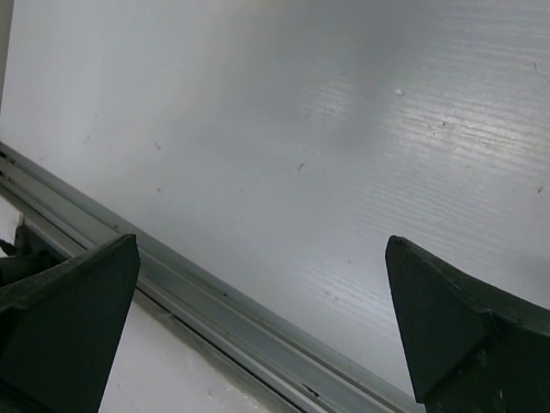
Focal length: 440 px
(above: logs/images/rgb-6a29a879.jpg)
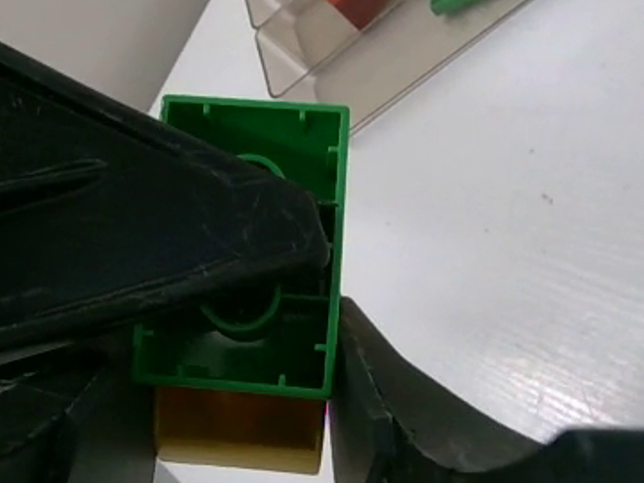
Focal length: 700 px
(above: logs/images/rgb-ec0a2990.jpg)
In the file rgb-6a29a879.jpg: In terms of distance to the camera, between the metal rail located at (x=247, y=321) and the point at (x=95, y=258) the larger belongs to the metal rail located at (x=247, y=321).
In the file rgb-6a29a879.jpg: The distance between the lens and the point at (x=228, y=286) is 35 cm.
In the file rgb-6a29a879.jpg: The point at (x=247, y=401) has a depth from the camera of 33 cm.
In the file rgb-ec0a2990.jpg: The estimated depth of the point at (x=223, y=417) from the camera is 12 cm.
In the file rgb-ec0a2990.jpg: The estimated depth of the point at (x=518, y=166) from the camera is 37 cm.
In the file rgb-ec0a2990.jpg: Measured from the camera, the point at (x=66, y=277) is 10 cm away.
